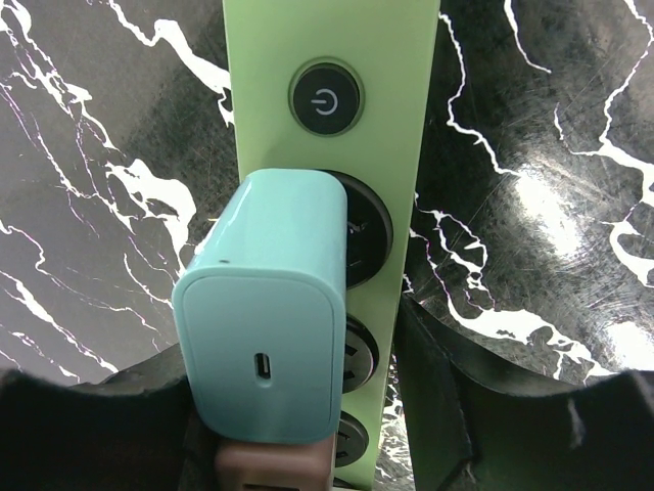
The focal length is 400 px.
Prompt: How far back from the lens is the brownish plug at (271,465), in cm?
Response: 8.4 centimetres

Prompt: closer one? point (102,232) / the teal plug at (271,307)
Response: the teal plug at (271,307)

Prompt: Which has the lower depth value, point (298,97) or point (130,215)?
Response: point (298,97)

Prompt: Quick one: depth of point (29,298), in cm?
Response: 21.8 centimetres

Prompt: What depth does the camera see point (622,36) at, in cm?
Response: 9.5 centimetres

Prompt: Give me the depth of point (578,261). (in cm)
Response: 12.5 centimetres

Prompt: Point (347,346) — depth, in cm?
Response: 12.7 centimetres

